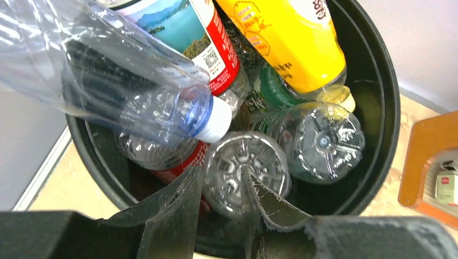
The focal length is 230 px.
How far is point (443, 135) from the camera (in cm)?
43.1
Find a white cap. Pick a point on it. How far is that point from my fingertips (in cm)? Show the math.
Where the fingertips would meet: pixel (220, 169), depth ≈ 14.8 cm
White cap: pixel (214, 131), depth ≈ 14.9 cm
Ahead = object depth - fingertip depth = 14.9 - 14.8 = 0.1 cm
Right of the fingertips ≈ -0.4 cm
Down from the fingertips ≈ -2.4 cm
Distance = √(ahead² + right² + down²) = √(0.1² + (-0.4)² + (-2.4)²) = 2.4 cm
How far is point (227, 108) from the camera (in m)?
0.15
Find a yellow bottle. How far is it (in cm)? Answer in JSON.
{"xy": [287, 26], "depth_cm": 15.4}
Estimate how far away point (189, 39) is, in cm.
14.6
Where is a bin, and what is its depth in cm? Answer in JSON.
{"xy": [342, 198], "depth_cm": 16.5}
